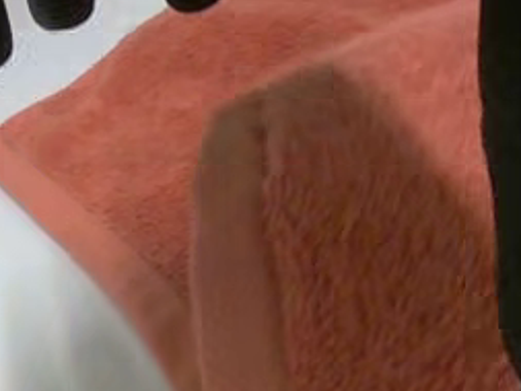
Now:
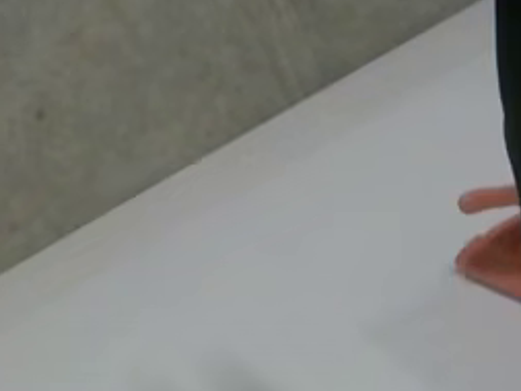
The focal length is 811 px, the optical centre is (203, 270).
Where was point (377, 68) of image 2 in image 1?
out of view
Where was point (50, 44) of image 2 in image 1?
out of view
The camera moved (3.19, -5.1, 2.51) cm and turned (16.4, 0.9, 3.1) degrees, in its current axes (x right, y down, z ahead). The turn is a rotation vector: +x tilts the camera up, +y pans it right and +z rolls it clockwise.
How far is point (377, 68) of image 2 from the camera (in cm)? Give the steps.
Same point in image 1: out of view, so can't triangulate
Estimated depth ~ 68.6 cm
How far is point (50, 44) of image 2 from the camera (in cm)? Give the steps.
Same point in image 1: out of view, so can't triangulate
Estimated depth ~ 65.7 cm
